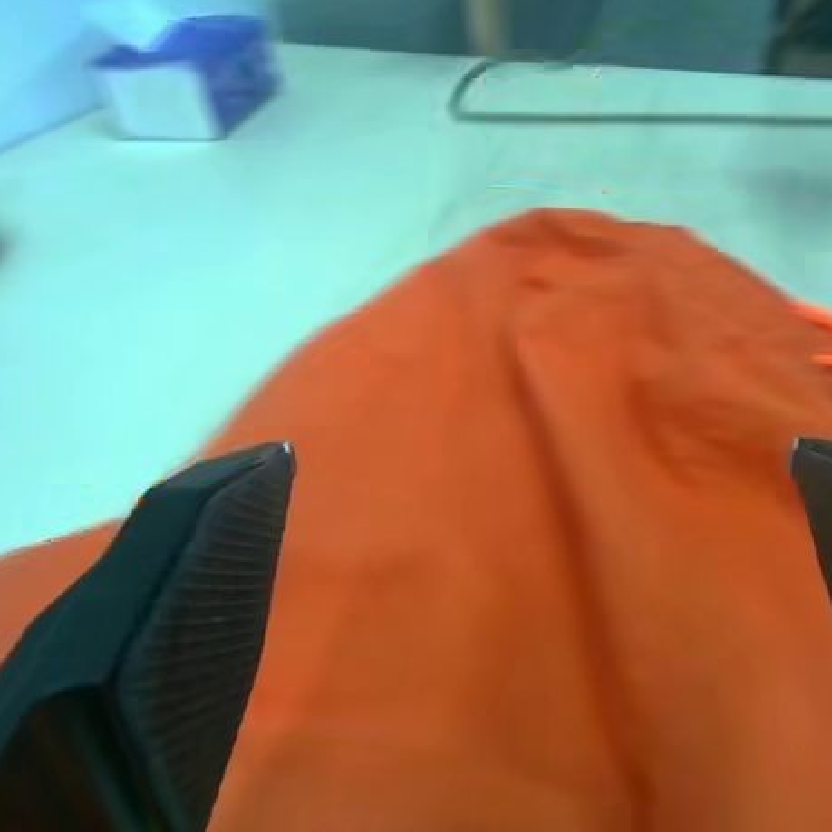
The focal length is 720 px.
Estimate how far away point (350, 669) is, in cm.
20.2
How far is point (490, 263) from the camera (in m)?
0.33
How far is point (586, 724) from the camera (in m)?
0.19
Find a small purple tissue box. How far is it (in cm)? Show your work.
Location: (193, 87)
Endpoints: (109, 109), (273, 55)
Apparent size = sqrt((273 - 109)^2 + (109 - 55)^2) = 173 px
Actual size ≈ 14.8 cm
Distance = focal length * actual size / apparent size = 720 * 14.8 / 173 = 61.6 cm
